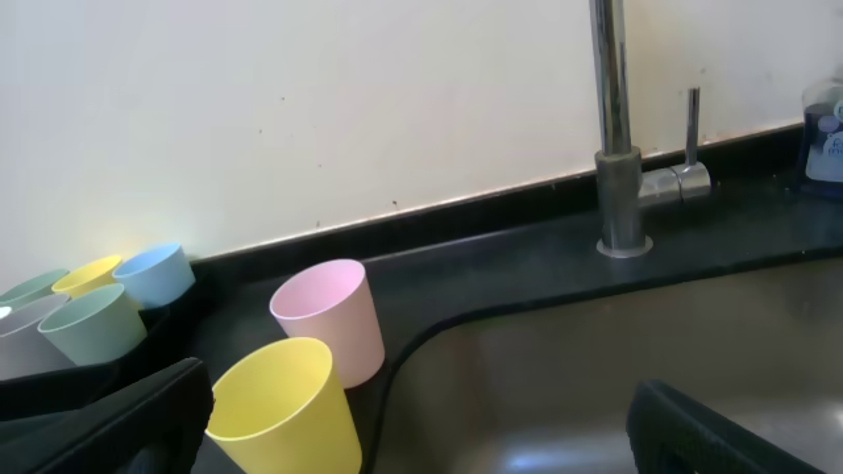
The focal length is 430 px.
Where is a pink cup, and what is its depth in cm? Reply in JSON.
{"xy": [318, 296], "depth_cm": 36.0}
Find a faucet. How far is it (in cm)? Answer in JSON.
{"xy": [634, 190], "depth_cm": 37.9}
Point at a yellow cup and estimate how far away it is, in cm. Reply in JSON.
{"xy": [88, 277], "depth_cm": 52.3}
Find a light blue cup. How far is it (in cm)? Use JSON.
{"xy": [156, 277], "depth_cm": 48.0}
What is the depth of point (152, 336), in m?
0.443
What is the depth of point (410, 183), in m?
0.497
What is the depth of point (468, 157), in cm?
47.9
